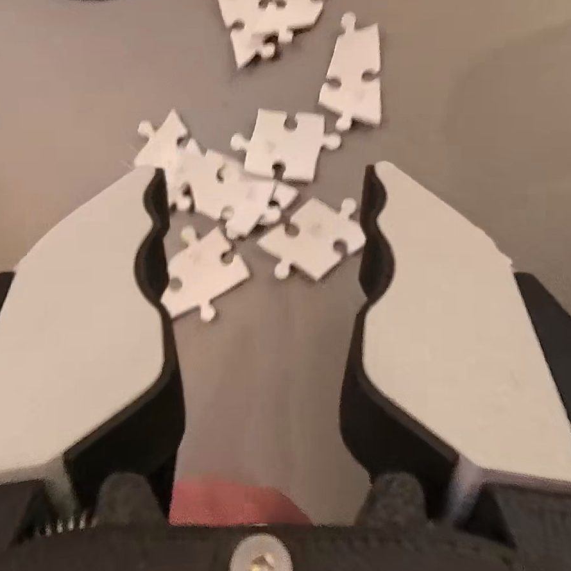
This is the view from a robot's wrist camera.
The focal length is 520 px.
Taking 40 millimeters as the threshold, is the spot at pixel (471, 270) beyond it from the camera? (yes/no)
Yes.
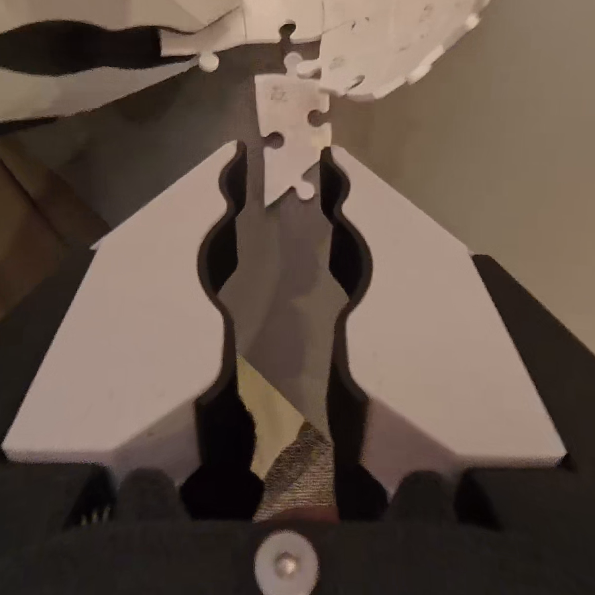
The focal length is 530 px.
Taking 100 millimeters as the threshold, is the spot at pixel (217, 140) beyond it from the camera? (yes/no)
Yes.
